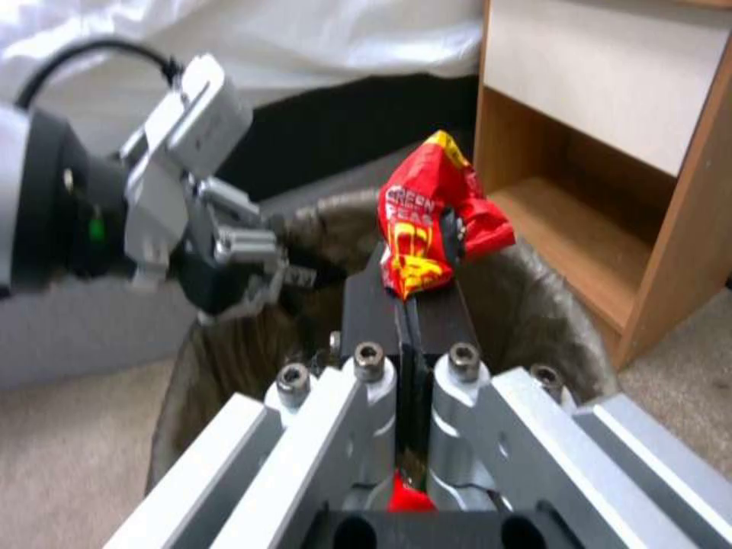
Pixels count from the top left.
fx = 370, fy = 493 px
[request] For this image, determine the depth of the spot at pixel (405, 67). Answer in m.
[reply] 0.665 m
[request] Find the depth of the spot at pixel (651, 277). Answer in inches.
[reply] 21.0 in
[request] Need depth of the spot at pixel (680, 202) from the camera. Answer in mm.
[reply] 478 mm
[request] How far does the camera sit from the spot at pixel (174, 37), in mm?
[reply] 486 mm
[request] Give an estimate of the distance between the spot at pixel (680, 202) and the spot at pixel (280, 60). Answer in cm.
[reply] 58.1 cm
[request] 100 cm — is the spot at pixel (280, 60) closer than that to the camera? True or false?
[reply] true
